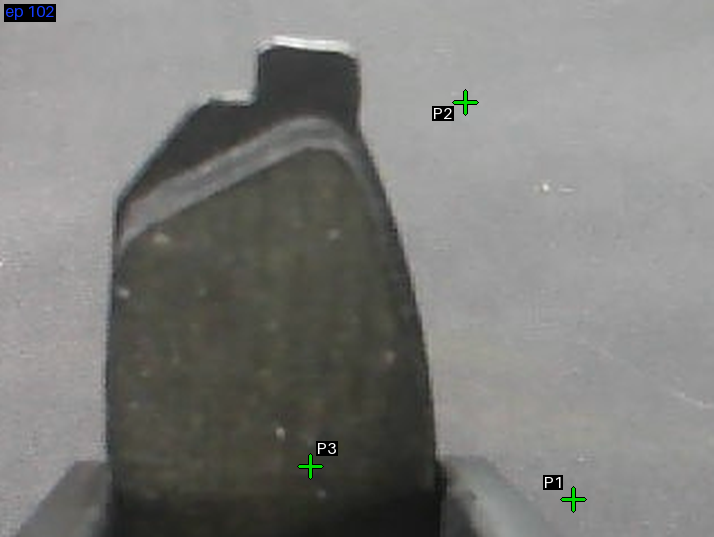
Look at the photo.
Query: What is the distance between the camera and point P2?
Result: 64.9 centimetres
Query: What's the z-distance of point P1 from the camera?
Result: 43.0 centimetres
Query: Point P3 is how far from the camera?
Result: 11.5 centimetres
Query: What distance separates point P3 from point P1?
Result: 33.4 centimetres
